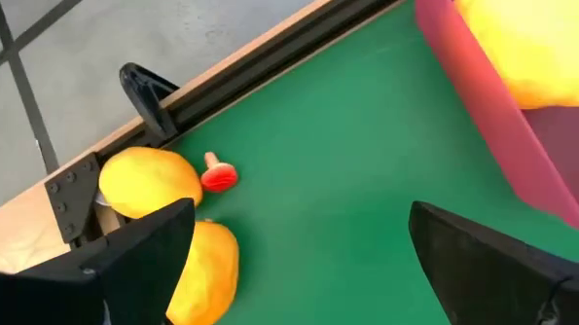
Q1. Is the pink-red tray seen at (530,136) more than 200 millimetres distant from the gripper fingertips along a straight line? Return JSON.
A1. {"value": false}

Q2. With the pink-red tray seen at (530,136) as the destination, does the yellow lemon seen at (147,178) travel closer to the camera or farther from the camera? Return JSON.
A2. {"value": "closer"}

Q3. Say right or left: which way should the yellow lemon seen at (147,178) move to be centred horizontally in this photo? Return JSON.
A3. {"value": "right"}

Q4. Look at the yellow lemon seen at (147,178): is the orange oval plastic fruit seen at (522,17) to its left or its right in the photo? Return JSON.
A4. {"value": "right"}

